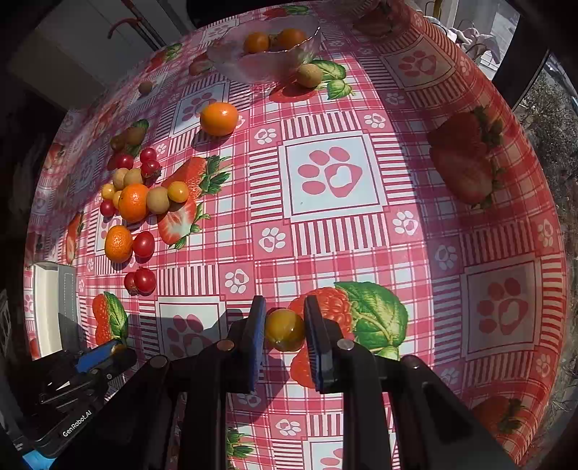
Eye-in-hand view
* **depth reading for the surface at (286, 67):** 6.3 in
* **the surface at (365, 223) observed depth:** 5.9 in
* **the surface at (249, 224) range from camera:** 6.6 in
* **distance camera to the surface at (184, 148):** 7.8 in
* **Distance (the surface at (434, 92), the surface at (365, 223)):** 6.2 in
